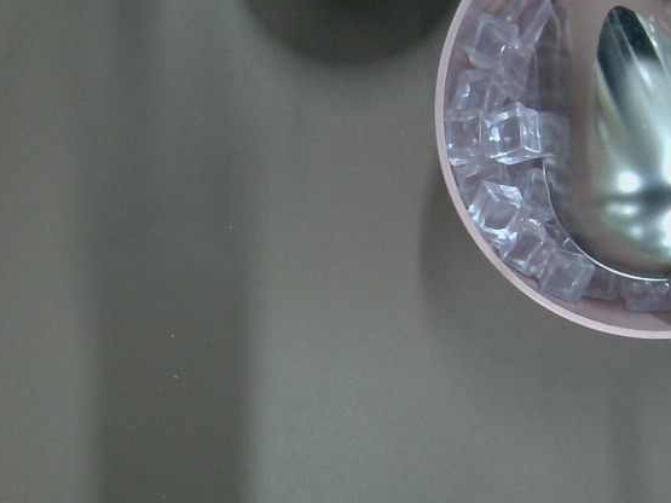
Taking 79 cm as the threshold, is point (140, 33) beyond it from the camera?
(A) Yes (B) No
B
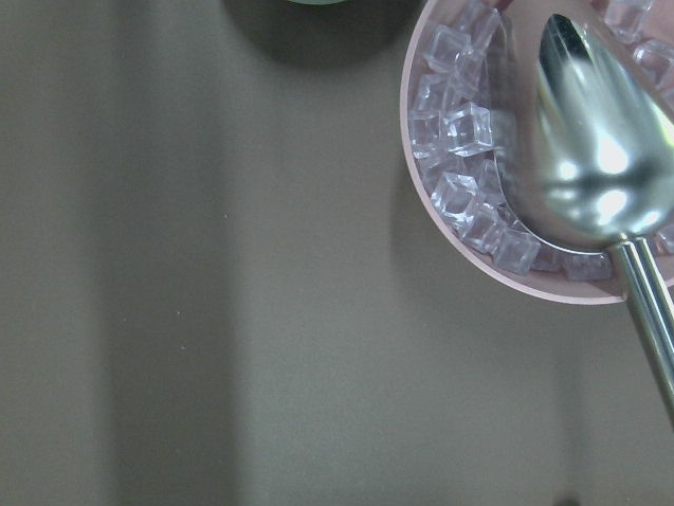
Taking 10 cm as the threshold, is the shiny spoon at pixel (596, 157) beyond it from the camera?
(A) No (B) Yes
B
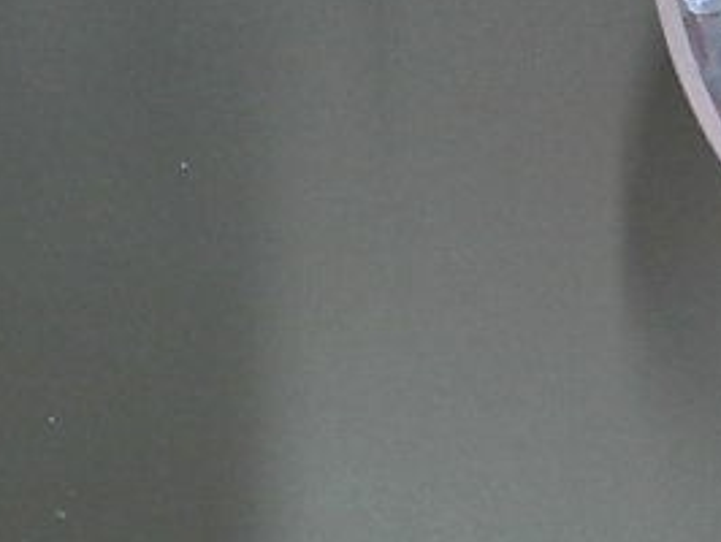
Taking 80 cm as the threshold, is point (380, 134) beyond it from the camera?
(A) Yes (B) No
B
